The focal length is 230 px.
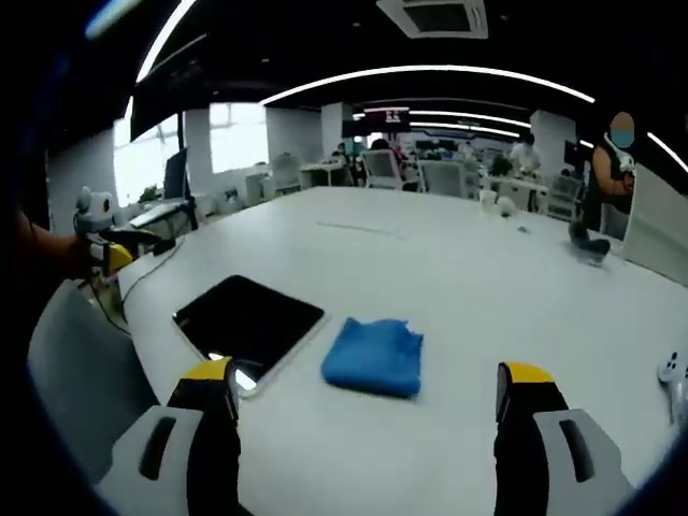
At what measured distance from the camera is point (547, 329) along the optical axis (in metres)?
0.233

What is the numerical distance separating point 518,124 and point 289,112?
6.079 metres

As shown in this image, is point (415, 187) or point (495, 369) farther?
point (415, 187)

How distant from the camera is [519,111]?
11.615 ft

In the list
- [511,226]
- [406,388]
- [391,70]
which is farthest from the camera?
[391,70]

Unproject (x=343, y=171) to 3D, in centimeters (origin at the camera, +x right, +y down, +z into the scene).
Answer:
(-28.0, -175.7, 411.0)

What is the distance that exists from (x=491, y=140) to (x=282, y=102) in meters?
5.582

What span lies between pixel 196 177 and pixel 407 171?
169.80 inches

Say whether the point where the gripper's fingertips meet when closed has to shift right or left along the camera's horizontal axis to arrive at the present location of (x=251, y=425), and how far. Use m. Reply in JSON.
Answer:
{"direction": "left", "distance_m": 0.111}

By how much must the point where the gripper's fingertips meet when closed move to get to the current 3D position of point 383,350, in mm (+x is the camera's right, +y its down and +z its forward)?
(15, 35, 92)

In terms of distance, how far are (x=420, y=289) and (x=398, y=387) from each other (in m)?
0.190

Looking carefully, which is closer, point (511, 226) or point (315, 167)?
point (511, 226)

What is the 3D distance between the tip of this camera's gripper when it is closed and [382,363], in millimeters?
89

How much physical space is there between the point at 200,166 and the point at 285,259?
16.603 feet

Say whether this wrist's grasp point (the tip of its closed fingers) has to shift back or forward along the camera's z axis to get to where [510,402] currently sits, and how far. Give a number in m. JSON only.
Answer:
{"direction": "back", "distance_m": 0.065}

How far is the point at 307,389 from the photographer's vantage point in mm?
197

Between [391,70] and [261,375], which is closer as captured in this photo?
[261,375]

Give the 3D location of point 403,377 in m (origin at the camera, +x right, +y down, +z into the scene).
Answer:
(0.042, 0.107, 0.189)

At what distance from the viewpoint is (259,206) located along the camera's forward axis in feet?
3.156

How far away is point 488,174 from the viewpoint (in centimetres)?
237.9

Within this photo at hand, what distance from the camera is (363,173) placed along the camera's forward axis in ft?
13.325

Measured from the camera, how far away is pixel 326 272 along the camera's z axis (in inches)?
15.92

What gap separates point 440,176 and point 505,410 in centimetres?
188.1

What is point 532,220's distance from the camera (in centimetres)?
71.6

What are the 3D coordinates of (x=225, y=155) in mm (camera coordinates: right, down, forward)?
(-3032, -2456, 4107)

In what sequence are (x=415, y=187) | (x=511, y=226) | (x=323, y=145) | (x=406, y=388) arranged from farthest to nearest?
(x=323, y=145), (x=415, y=187), (x=511, y=226), (x=406, y=388)

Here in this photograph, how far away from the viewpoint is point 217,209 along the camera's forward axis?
432.3 centimetres
